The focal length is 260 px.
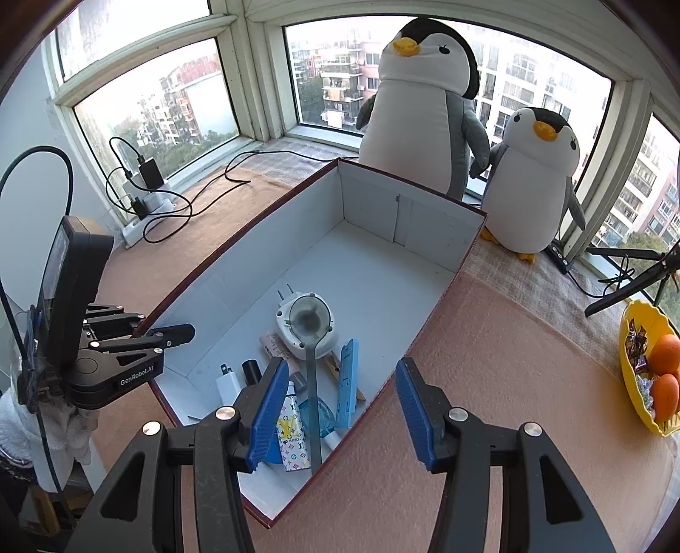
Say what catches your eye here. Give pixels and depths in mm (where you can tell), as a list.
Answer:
- tripod (637,283)
- blue phone stand (347,383): 212 mm

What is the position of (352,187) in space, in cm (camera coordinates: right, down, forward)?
(1.4, -13.8, 31.6)

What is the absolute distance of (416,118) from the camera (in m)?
0.275

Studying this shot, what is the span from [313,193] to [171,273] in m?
0.257

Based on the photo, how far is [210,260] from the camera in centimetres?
21.9

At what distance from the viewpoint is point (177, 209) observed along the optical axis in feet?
1.476

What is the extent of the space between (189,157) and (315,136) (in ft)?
1.049

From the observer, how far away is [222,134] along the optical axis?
21.11 inches

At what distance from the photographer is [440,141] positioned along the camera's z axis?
0.932 ft

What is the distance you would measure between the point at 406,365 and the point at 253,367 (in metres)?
0.188

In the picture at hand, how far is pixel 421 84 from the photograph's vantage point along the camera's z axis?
23.8 cm

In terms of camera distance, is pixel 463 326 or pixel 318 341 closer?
pixel 318 341

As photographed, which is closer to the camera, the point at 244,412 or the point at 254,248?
the point at 244,412

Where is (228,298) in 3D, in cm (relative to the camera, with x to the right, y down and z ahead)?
(-12.2, 0.4, 26.4)

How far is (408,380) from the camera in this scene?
0.096m

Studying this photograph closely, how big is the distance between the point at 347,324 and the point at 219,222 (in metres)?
0.294

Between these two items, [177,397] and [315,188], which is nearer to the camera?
[177,397]

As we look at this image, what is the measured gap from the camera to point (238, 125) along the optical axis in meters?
0.553
